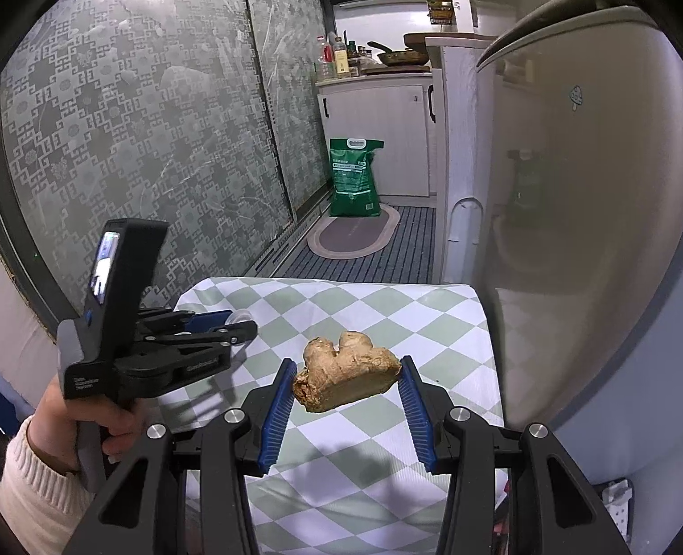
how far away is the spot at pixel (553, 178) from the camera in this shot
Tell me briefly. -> 9.9 centimetres, roughly.
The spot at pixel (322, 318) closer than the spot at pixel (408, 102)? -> yes
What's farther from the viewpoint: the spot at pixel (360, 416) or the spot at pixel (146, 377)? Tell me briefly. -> The spot at pixel (360, 416).
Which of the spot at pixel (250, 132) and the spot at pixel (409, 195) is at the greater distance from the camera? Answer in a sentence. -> I think the spot at pixel (409, 195).
